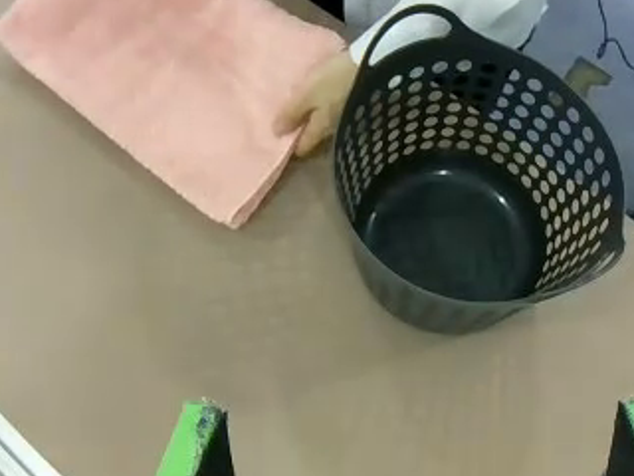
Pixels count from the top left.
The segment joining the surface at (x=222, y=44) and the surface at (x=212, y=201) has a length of 19.6cm.
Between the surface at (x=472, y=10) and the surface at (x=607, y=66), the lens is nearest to the surface at (x=472, y=10).
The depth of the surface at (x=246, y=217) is 74.5cm.
